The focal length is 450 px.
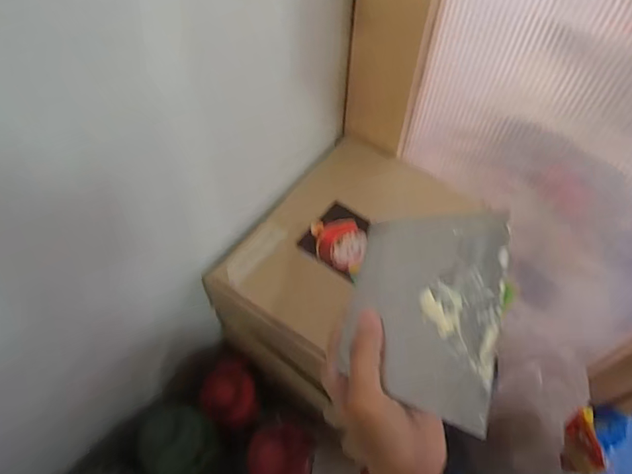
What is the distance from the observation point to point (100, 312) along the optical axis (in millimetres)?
388

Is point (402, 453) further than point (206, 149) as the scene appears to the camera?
No

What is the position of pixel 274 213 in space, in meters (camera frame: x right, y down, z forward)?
(-0.047, -0.028, 0.532)

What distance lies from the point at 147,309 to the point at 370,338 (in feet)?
0.90

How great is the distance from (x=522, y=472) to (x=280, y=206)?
491 millimetres

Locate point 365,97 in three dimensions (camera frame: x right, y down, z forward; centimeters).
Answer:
(6.2, -17.2, 55.5)

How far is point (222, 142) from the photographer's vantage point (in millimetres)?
424

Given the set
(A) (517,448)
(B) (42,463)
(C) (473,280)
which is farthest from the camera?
(A) (517,448)

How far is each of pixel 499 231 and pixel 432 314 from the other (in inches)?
2.89

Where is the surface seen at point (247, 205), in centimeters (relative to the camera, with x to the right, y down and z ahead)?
(-7.0, -3.3, 47.5)

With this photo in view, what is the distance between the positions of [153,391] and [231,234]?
20.5 centimetres

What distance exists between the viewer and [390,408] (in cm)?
27.2

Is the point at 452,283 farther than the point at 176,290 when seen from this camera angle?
No

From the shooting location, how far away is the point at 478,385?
0.872 ft

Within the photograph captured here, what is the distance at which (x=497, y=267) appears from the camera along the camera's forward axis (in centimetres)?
29.3

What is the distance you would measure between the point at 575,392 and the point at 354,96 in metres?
0.45

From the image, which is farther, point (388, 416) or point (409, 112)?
point (409, 112)

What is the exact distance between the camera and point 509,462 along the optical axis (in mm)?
614

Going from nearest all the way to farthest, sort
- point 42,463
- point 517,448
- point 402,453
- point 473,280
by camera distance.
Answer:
point 402,453 < point 473,280 < point 42,463 < point 517,448

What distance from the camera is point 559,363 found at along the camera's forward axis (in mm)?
529

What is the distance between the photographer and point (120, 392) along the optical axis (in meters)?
0.45

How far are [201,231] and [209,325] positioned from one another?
215 millimetres

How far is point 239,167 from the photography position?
1.479ft
